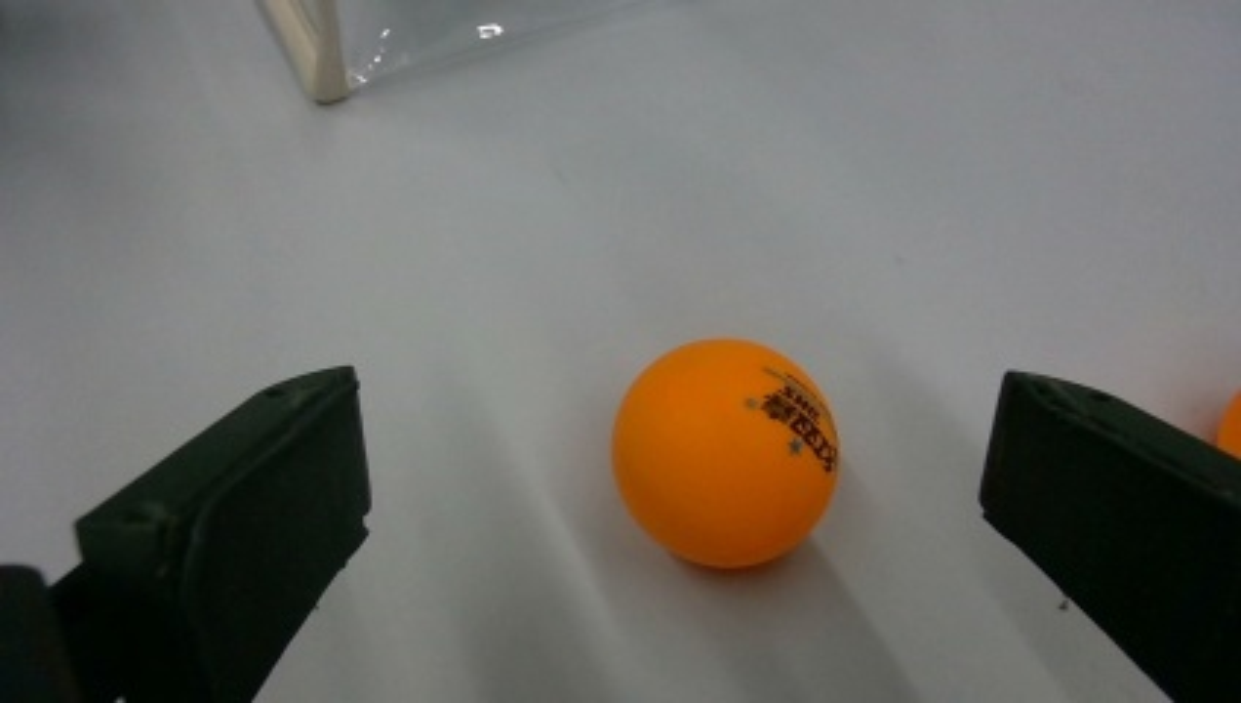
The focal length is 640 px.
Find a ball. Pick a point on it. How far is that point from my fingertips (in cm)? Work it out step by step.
Where the fingertips would meet: pixel (669, 388), depth ≈ 11.2 cm
Ball: pixel (730, 452), depth ≈ 9.7 cm
Forward = object depth − fingertip depth = 9.7 − 11.2 = -1.5 cm
Right of the fingertips ≈ 0.8 cm
Down from the fingertips ≈ 0.9 cm
Distance = √(forward² + right² + down²) = √((-1.5)² + 0.8² + 0.9²) = 1.9 cm
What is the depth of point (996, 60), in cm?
20.1
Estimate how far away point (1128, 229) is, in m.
0.167
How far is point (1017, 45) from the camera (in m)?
0.205
